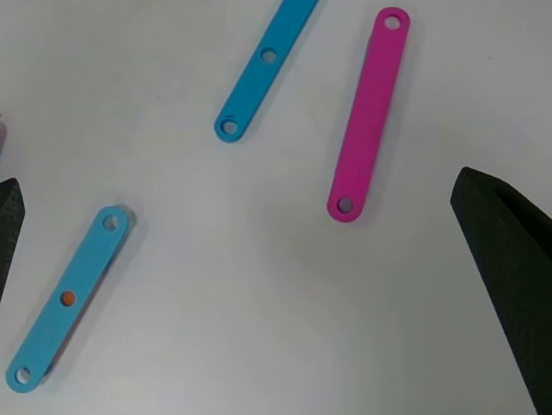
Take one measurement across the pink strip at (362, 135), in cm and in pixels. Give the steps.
True size ≈ 13.3 cm
Endpoints: (341, 221), (395, 7)
Size in the image = √((395 - 341)² + (221 - 7)²) = 221 px
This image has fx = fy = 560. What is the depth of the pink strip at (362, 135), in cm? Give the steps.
Depth = focal length · true size / size in the image = 560 · 13.3 / 221 = 33.7 cm
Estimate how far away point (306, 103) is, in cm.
34.1
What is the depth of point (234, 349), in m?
0.320
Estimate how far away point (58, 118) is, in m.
0.359
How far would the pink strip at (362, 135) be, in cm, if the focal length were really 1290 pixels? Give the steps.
Depth = focal length · true size / size in the image = 1290 · 13.3 / 221 = 77.6 cm
